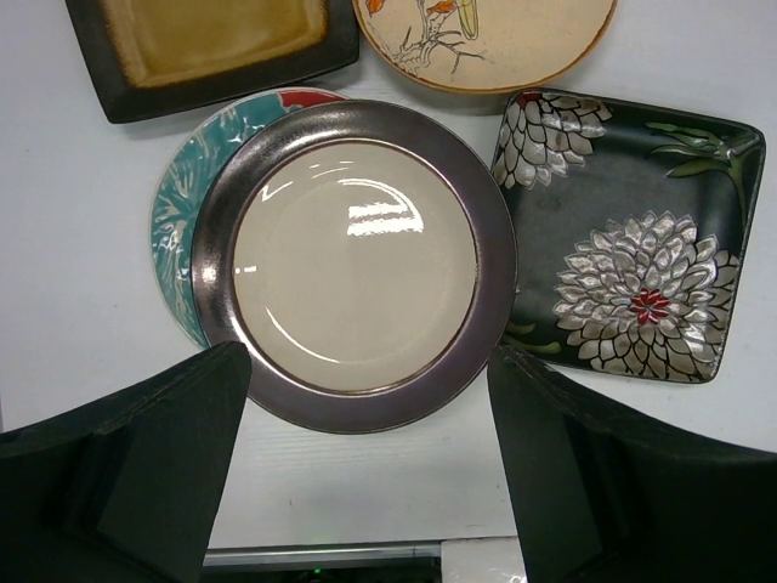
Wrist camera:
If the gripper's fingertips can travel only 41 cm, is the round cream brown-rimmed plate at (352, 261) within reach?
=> Yes
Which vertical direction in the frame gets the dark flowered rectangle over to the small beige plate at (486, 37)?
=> Up
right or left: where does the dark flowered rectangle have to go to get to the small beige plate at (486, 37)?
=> Left
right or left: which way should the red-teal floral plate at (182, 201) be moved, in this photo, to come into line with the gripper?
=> Right
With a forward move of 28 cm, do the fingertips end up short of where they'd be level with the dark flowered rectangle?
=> No
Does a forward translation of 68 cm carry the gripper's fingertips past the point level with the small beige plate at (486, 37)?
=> Yes
